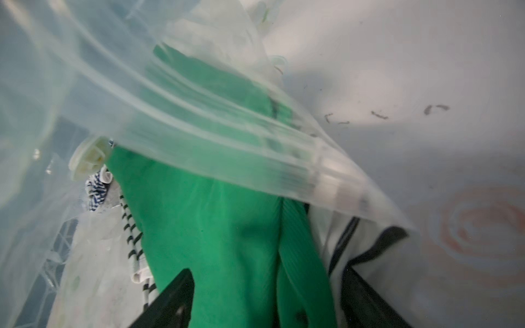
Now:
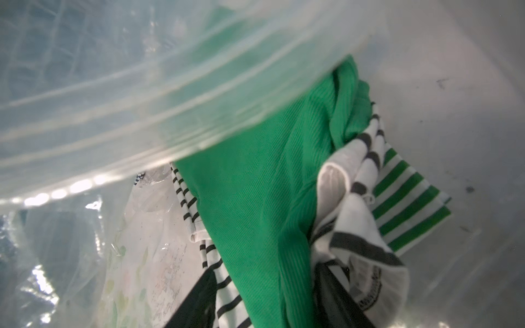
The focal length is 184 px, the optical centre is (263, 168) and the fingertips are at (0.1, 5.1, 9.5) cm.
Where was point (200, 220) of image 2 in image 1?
[144, 257]
